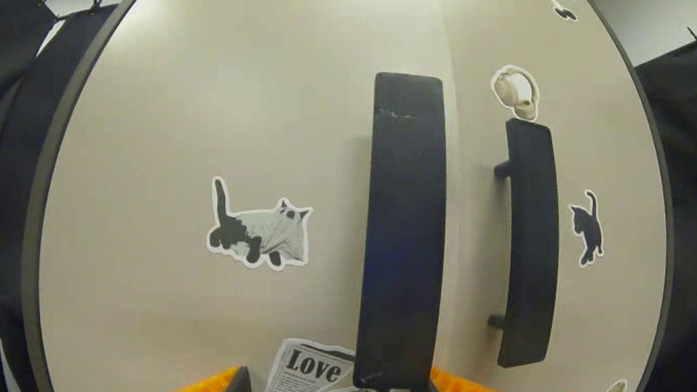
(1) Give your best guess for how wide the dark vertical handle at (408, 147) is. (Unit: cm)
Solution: 3.1
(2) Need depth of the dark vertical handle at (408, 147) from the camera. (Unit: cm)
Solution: 13.3
